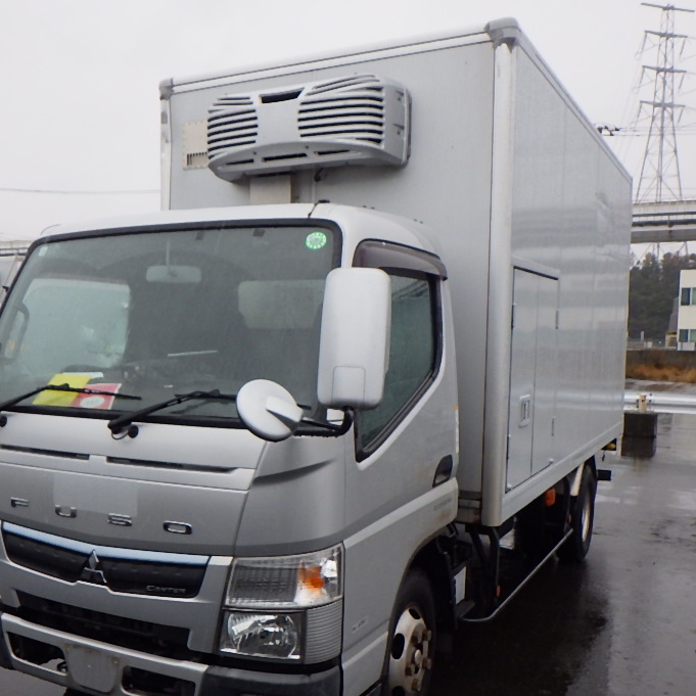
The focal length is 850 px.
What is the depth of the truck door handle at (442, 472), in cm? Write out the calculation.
Edge pixels: (448, 455), (440, 484)
True size: about 12.3 cm
Size in the image = sqrt((448 - 440)^2 + (484 - 455)^2) = 30 px
Depth = focal length * true size / size in the image = 850 * 12.3 / 30 = 348.5 cm
